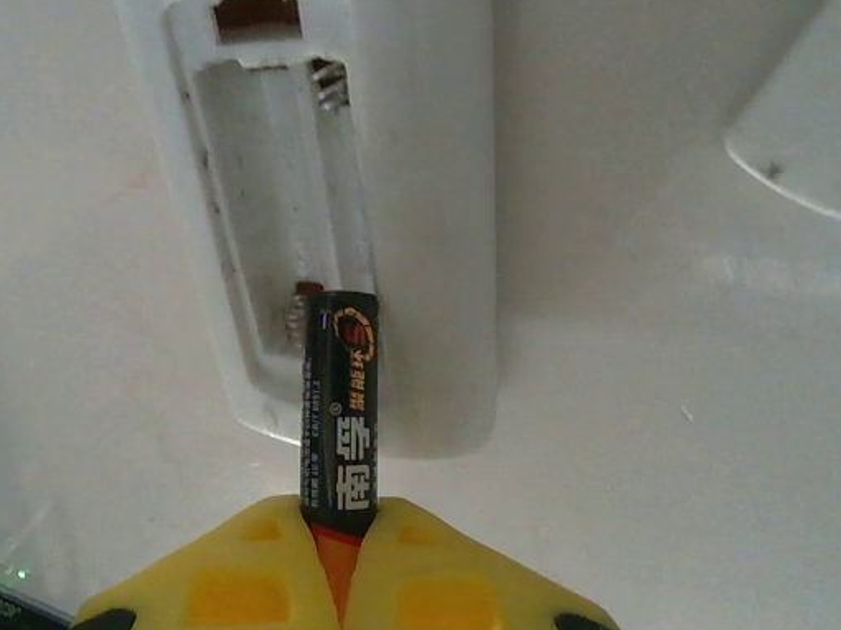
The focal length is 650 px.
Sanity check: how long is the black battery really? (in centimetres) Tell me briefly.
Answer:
From one end to the other, the black battery is roughly 3.1 cm.
